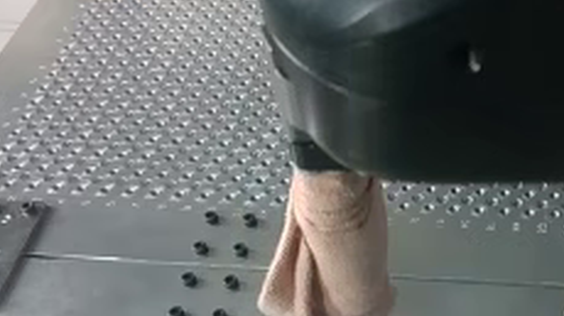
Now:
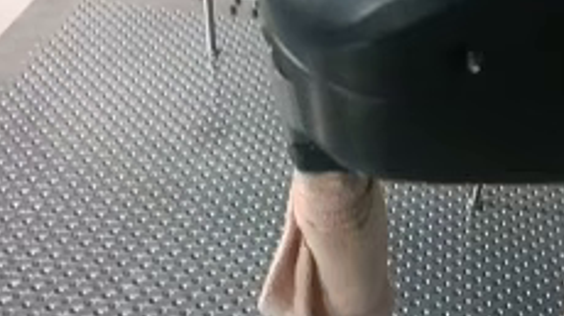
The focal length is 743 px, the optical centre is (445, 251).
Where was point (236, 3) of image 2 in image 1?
out of view
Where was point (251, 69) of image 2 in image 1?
out of view
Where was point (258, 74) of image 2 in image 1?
out of view
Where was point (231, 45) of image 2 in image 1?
out of view
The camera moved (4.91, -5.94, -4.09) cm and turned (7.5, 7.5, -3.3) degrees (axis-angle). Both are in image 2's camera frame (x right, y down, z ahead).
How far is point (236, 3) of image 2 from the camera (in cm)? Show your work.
In image 1: out of view, so can't triangulate
Depth by eye ≈ 106.9 cm
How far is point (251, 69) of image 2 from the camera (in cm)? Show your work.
In image 1: out of view, so can't triangulate
Depth by eye ≈ 95.3 cm
